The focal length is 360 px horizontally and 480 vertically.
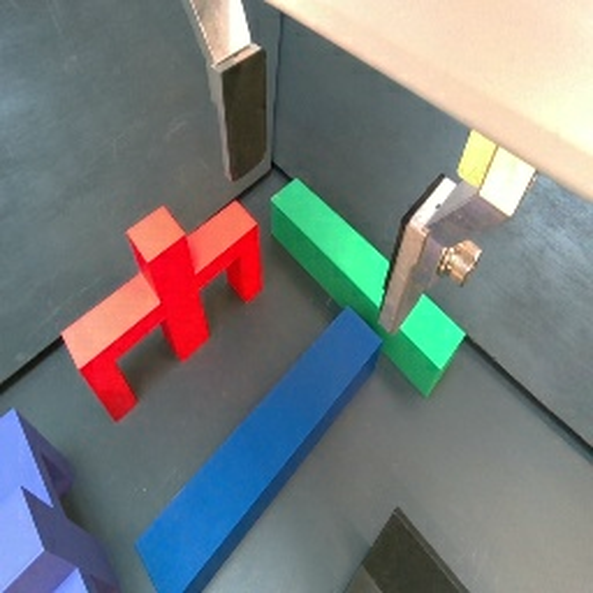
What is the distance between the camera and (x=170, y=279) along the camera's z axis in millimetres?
264

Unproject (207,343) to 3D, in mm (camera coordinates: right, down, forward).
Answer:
(-75, 31, 330)

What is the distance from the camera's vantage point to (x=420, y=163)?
1.144ft

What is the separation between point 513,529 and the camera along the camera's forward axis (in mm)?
260

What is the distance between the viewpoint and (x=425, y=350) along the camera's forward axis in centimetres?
28.6

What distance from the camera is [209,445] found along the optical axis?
287 millimetres

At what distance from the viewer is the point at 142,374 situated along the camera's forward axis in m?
0.315

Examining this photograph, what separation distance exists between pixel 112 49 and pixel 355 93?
24.1cm

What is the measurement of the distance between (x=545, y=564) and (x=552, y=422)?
8.6 cm

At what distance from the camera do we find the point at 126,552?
0.251m

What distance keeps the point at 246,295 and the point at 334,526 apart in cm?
16.9

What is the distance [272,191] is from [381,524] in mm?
286

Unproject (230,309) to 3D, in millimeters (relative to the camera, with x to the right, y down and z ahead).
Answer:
(-56, 7, 348)

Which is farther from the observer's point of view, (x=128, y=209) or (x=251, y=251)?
(x=128, y=209)

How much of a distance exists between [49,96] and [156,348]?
0.611ft

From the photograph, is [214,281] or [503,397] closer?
[503,397]

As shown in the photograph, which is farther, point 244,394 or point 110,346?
point 244,394

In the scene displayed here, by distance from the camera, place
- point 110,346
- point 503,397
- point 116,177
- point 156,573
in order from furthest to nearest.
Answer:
point 116,177
point 503,397
point 110,346
point 156,573

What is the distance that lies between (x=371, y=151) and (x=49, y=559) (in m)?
0.352

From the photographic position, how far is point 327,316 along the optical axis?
1.132 ft

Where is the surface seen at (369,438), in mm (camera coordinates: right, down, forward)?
(64, 84, 290)

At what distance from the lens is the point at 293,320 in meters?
0.342

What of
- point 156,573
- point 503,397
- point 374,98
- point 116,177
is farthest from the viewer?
point 374,98
